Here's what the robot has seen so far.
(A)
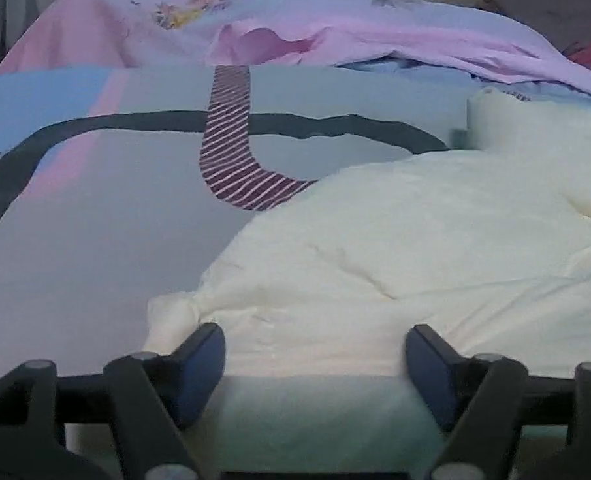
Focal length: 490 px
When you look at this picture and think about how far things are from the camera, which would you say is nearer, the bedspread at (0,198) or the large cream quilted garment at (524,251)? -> the large cream quilted garment
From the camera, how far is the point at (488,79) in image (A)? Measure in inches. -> about 18.4 in
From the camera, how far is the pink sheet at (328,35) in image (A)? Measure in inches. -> about 18.1 in
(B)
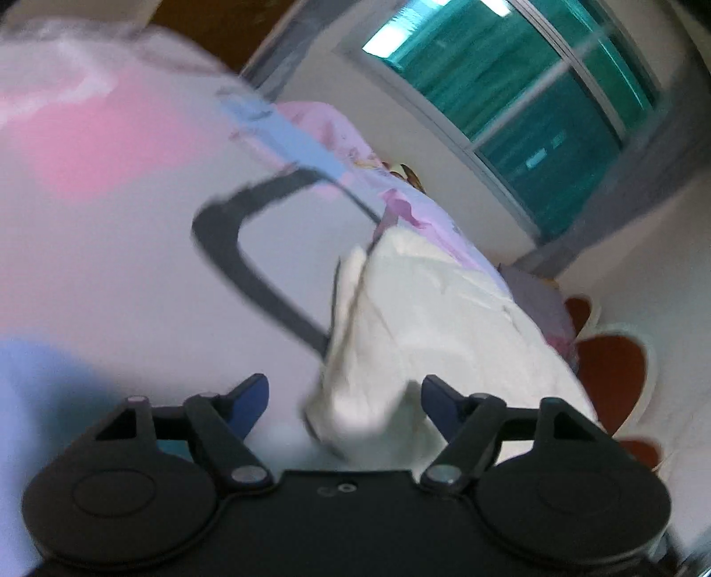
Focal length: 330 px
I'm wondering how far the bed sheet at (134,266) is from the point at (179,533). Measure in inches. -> about 5.3 in
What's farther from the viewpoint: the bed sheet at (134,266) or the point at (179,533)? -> the bed sheet at (134,266)
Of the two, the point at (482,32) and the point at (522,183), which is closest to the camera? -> the point at (482,32)
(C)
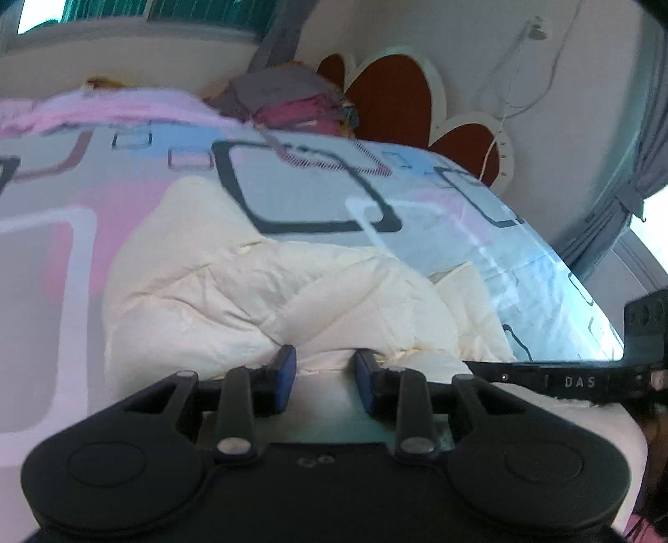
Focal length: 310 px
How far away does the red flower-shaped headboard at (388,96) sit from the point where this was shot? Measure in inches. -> about 52.0 in
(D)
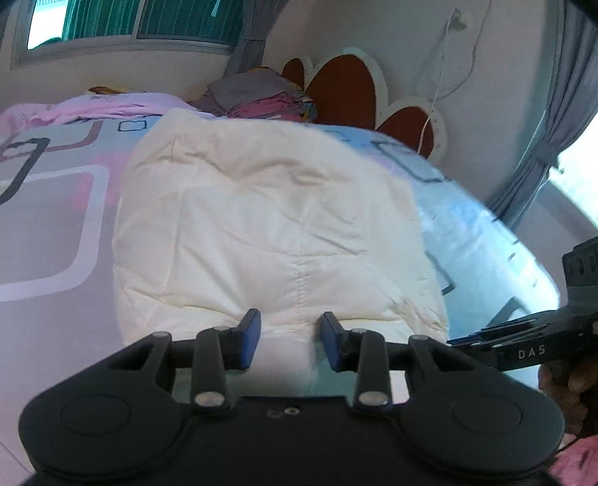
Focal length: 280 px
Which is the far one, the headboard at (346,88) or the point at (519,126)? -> the headboard at (346,88)
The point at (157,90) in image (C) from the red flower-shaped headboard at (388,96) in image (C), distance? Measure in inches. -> about 43.6 in
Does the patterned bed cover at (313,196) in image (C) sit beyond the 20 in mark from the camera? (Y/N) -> N
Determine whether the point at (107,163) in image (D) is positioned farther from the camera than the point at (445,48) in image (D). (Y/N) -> N
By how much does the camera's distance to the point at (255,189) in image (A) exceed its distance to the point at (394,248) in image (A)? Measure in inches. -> about 2.6 in
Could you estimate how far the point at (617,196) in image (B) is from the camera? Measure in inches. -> about 55.8 in
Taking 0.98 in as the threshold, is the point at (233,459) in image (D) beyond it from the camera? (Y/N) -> Y
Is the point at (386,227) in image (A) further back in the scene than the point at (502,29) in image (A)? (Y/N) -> N
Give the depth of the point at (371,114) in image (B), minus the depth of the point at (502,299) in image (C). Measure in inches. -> 42.4 in
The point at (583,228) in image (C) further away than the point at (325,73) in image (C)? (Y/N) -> N
